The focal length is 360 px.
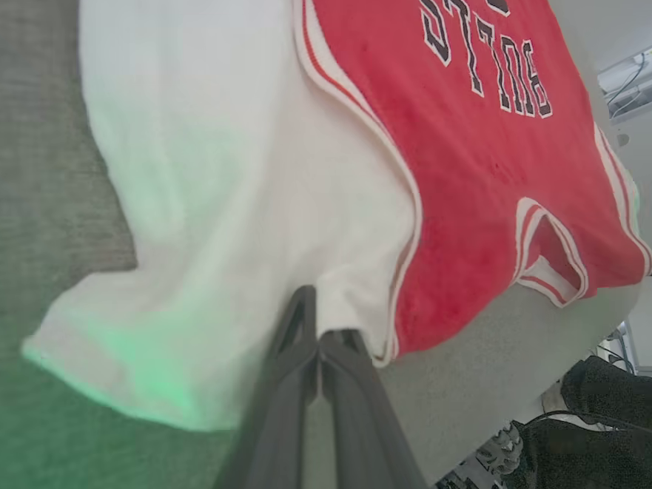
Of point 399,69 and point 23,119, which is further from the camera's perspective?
point 399,69

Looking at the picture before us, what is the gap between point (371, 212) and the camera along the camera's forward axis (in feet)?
0.41

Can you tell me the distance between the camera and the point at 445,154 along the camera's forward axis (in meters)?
0.16

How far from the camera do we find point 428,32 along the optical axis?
0.18 m

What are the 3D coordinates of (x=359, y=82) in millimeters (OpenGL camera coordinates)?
(13, 62, -137)

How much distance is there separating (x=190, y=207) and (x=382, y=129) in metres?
0.08

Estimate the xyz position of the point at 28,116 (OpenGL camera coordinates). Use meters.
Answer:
(-0.072, 0.031, -0.086)

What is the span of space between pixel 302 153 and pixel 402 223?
43 mm

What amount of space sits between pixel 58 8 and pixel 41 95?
0.03 m

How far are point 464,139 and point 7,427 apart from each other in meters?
0.18

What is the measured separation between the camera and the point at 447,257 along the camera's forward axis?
0.16m

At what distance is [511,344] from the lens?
22.0cm

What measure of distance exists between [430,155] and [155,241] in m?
0.12

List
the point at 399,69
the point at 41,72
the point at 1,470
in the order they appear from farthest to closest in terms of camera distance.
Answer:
the point at 399,69 → the point at 41,72 → the point at 1,470

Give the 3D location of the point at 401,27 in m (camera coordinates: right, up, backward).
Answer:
(0.034, 0.099, -0.163)

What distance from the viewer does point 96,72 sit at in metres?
0.08

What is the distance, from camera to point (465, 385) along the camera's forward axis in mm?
190

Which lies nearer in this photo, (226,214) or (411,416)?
(226,214)

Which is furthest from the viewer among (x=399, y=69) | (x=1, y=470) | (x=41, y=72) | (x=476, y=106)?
(x=476, y=106)

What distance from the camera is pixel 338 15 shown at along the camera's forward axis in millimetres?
136

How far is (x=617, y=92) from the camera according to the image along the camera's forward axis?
1270mm

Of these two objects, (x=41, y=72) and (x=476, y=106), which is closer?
(x=41, y=72)
